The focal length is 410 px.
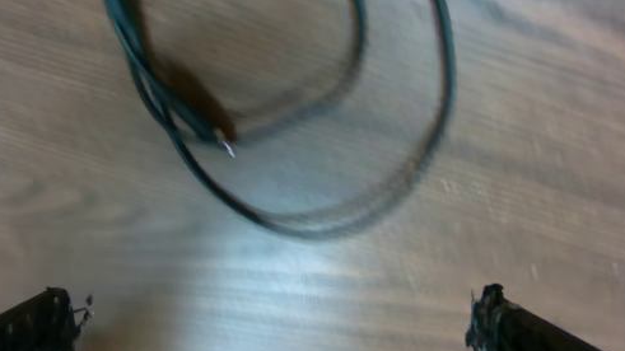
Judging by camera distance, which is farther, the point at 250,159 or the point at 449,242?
the point at 449,242

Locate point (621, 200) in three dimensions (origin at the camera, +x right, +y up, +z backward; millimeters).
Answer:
(162, -13, -230)

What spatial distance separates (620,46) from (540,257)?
0.382ft

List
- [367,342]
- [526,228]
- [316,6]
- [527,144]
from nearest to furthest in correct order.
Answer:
[316,6]
[527,144]
[526,228]
[367,342]

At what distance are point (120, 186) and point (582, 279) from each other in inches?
10.69

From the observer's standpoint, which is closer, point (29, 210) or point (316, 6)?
point (316, 6)

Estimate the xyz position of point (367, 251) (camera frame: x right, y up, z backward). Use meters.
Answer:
(0.031, -0.044, -0.245)

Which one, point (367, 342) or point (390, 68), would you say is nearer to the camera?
point (390, 68)

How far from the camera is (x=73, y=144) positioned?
21.8cm

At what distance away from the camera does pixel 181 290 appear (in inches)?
10.18

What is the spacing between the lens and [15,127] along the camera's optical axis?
0.213 m

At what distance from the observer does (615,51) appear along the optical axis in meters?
0.198

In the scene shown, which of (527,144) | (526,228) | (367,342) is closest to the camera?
(527,144)

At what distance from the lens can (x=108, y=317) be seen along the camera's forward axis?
26.9 centimetres

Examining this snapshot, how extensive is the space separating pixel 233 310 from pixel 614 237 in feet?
0.735

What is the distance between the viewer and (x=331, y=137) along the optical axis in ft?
0.709

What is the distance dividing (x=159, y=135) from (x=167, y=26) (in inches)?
2.24

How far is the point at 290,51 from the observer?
19.8 centimetres

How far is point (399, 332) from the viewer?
0.887 ft

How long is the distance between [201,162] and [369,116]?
9.2 cm

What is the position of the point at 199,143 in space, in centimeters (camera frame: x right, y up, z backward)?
(-6.0, 1.7, -21.5)

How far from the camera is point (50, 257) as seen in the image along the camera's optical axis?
24.9 cm

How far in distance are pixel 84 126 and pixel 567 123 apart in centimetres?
24.8
